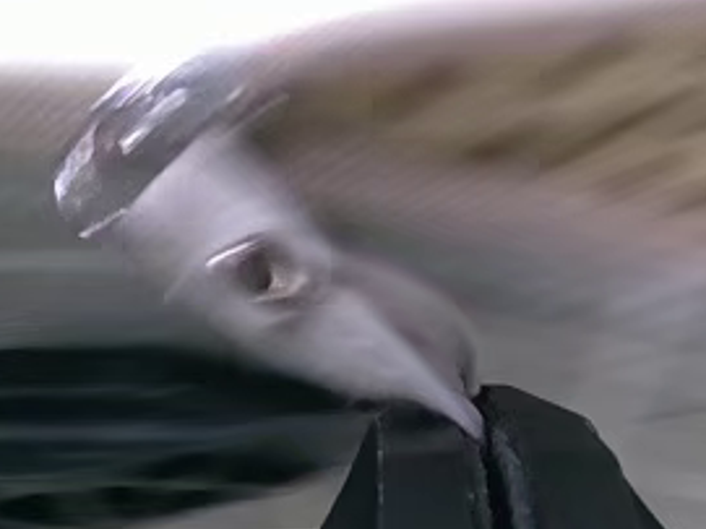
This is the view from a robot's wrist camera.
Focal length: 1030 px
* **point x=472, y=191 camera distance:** 82 mm
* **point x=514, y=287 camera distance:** 88 mm
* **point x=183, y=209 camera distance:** 76 mm
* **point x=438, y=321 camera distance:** 85 mm
